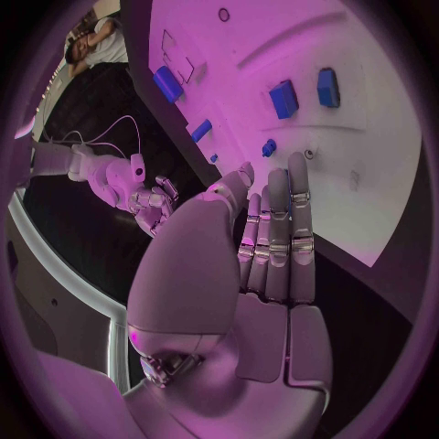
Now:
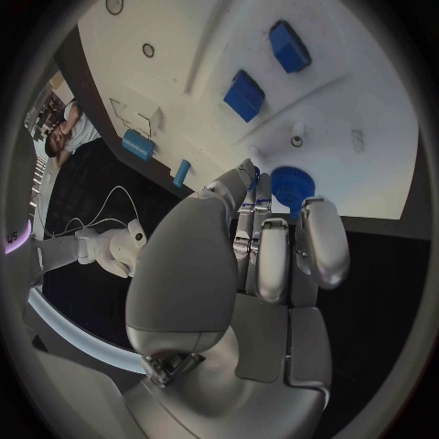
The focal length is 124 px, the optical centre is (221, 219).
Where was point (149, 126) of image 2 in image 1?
[190, 73]
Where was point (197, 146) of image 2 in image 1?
[224, 114]
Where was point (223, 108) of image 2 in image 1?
[263, 97]
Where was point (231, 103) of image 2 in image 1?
[273, 98]
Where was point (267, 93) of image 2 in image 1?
[301, 108]
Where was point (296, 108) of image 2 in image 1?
[318, 130]
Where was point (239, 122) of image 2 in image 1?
[271, 115]
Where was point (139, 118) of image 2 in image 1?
[184, 61]
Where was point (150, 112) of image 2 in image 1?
[197, 62]
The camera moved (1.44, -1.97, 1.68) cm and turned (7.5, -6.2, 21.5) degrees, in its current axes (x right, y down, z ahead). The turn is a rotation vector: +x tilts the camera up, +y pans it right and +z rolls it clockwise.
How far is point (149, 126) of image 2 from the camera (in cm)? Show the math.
Match in image 1: (190, 73)
Lens distortion: too large to triangulate
Estimated depth ≈ 12.5 cm
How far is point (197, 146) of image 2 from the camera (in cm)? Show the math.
Match in image 1: (224, 114)
Lens distortion: too large to triangulate
Estimated depth ≈ 16.8 cm
